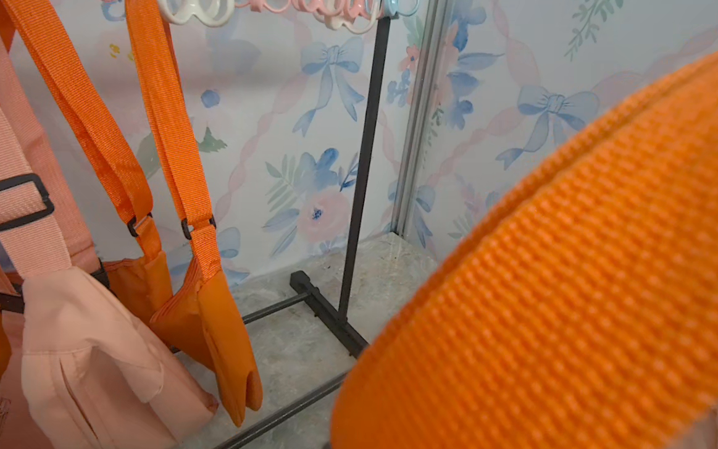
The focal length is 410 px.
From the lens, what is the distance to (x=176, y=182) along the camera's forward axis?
0.34 meters

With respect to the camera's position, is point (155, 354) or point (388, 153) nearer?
point (155, 354)

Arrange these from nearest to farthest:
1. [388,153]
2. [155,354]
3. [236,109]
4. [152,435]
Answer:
[155,354], [152,435], [236,109], [388,153]

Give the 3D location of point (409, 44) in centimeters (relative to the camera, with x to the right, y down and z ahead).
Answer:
(10.4, -35.3, 87.1)

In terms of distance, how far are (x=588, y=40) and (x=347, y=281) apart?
53.5 cm

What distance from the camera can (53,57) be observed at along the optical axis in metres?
0.30

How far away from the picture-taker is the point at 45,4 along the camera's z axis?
0.29 metres

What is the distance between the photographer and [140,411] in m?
0.35

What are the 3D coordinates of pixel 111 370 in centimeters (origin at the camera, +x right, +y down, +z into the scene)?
(-19.2, 10.6, 31.6)

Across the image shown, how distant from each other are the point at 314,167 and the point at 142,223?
1.542 ft

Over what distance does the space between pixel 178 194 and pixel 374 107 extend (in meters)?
0.30

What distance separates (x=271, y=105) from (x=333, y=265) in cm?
34.0

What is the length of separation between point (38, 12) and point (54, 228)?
5.74 inches

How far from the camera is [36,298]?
288 millimetres

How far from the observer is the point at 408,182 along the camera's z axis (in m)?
1.03

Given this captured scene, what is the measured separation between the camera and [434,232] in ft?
3.38

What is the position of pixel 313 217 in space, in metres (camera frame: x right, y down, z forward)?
(-0.100, -0.014, 0.887)

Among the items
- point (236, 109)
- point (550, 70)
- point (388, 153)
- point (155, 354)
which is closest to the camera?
point (155, 354)

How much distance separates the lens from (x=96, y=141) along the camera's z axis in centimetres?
33.5

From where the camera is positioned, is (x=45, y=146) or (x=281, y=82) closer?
(x=45, y=146)

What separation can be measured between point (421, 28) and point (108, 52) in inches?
23.62

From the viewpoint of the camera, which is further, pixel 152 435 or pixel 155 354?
pixel 152 435

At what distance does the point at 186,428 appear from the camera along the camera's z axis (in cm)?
39.3
